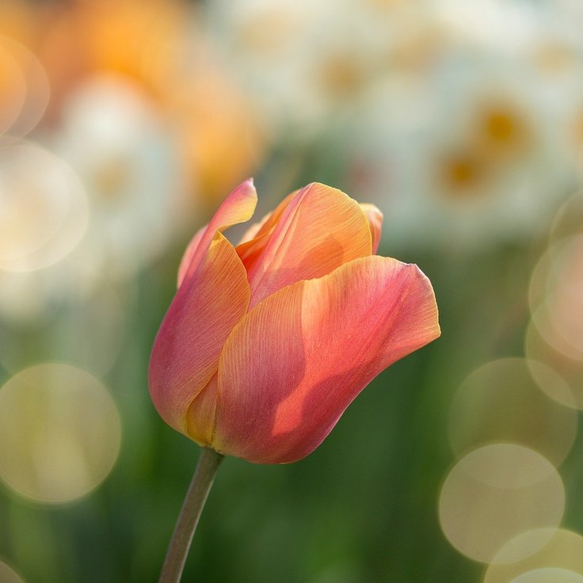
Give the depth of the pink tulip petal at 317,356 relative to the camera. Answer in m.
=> 0.266m
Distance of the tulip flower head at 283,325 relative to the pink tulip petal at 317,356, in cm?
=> 0.9cm
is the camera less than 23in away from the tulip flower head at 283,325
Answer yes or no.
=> yes
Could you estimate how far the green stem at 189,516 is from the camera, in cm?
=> 26.3cm
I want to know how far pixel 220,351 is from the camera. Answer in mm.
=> 279mm
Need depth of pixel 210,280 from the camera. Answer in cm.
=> 27.3cm
